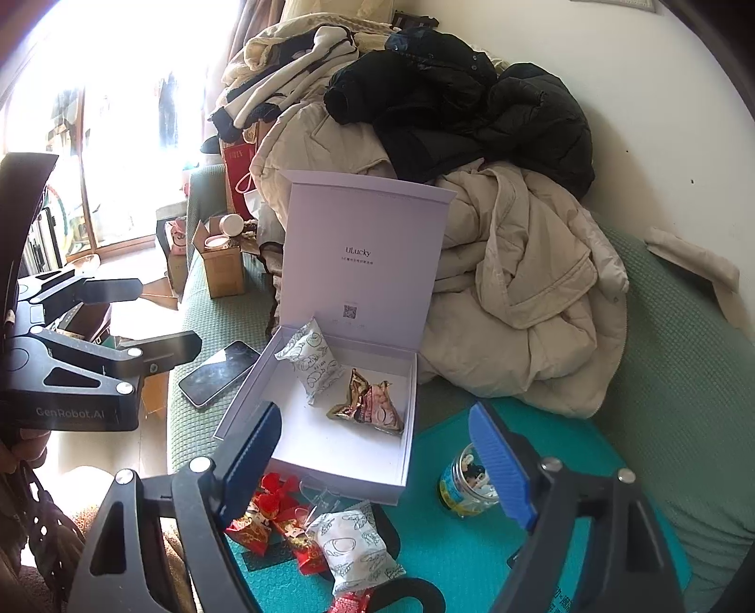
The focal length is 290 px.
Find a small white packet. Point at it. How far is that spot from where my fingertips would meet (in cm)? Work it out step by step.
Where the fingertips would meet: pixel (377, 406), depth ≈ 12.9 cm
Small white packet: pixel (315, 367), depth ≈ 39.6 cm
Forward = object depth − fingertip depth = 39.6 − 12.9 = 26.7 cm
Right of the fingertips ≈ -8.3 cm
Down from the fingertips ≈ 2.0 cm
Total distance = √(forward² + right² + down²) = √(26.7² + (-8.3)² + 2.0²) = 28.0 cm
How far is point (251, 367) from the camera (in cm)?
43.5
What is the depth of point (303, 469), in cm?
27.3
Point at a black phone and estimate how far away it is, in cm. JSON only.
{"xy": [231, 362], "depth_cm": 43.3}
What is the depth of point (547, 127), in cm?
37.9
